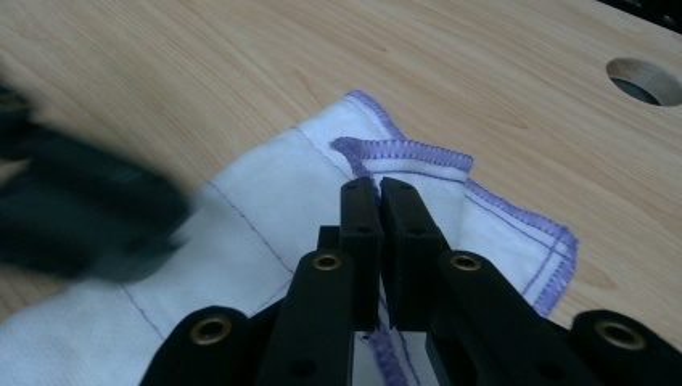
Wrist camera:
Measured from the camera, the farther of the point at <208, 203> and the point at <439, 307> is the point at <208, 203>.
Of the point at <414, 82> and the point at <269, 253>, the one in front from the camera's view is the point at <269, 253>.
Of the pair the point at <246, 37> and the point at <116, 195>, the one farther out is the point at <246, 37>.
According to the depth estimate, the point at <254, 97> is eight inches from the camera.
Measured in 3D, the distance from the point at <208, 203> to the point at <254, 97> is three inches.
